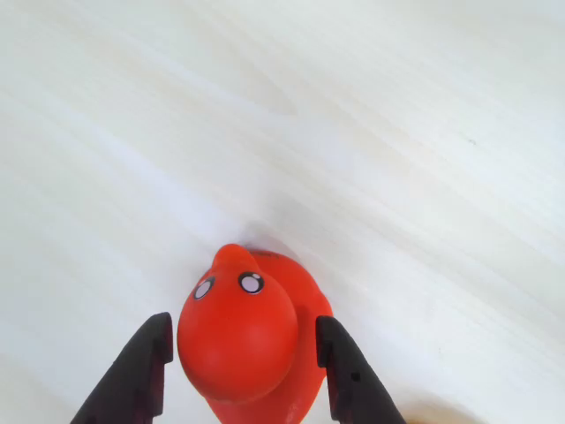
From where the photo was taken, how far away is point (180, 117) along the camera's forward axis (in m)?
0.160

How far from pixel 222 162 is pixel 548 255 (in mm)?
161

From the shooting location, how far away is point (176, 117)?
0.524 feet

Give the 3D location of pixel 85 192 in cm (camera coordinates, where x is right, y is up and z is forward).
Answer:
(-9.2, 2.1, 16.4)

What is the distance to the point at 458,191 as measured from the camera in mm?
145

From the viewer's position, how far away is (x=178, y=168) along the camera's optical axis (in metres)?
0.159

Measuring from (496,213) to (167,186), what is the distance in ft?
0.528

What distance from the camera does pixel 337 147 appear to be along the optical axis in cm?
15.1

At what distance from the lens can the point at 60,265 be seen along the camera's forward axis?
0.167 metres

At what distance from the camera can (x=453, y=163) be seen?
145 mm

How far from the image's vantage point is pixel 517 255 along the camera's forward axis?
0.470 feet

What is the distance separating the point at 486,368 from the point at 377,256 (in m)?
0.072

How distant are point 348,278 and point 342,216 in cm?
3.1

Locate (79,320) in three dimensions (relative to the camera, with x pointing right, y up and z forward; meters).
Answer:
(-0.097, -0.048, 0.167)

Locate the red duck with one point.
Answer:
(247, 341)
